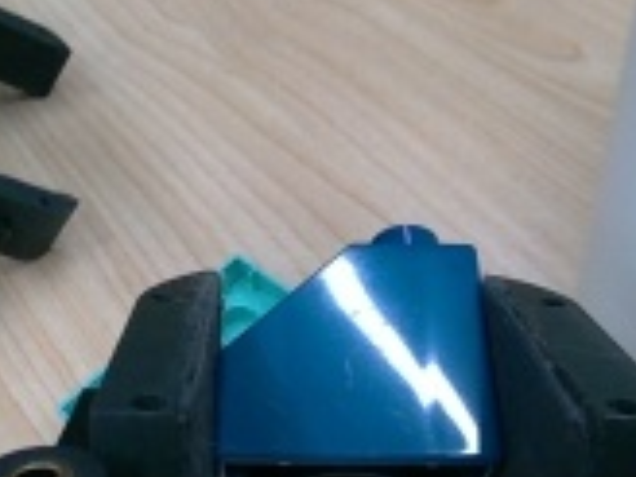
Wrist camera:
### The dark blue brick at (354, 409) — depth, in centimeters?
9.7cm

### Could you figure out which of pixel (149, 67) and pixel (478, 432) is farther away?
pixel (149, 67)

### What's the camera depth reading for pixel (250, 424), in centimeters?
9.6cm

### What's the difference between how far pixel (521, 149) is and how far pixel (327, 362) is from the camera, in centimeters?
16.6cm

### What's the camera depth reading for pixel (347, 296), in centimeters?
11.0cm

